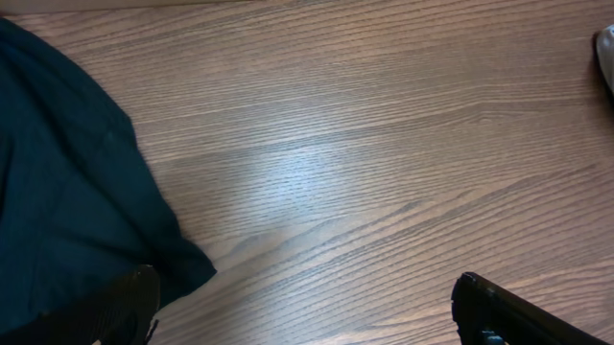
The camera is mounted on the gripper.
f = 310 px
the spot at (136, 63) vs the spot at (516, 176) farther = The spot at (516, 176)
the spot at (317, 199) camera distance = 33.8 cm
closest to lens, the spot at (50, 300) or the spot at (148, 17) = The spot at (50, 300)
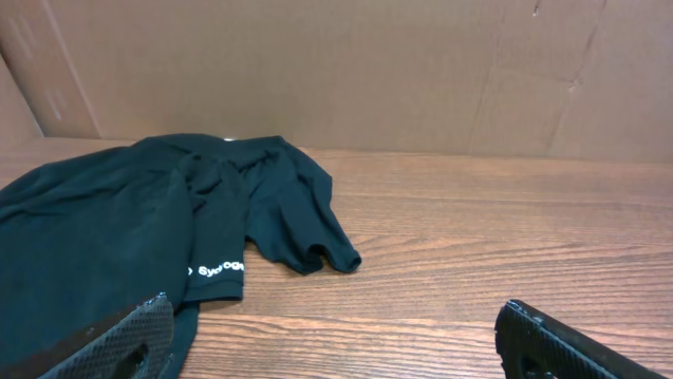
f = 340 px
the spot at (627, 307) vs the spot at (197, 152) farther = The spot at (197, 152)
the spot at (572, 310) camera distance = 31.5 cm
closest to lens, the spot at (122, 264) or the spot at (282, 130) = The spot at (122, 264)
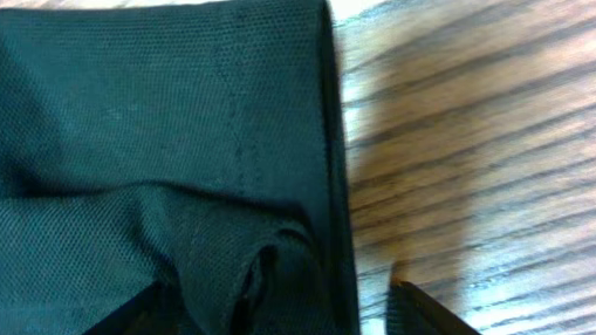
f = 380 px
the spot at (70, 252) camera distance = 9.1 cm
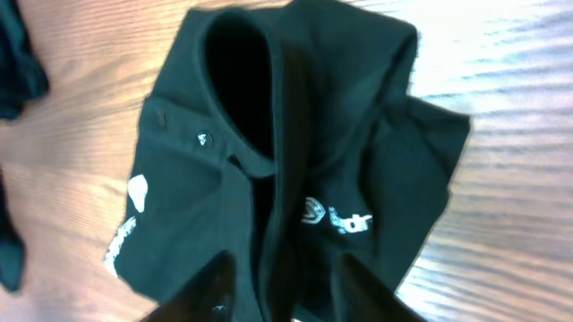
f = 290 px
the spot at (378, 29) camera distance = 14.2 cm
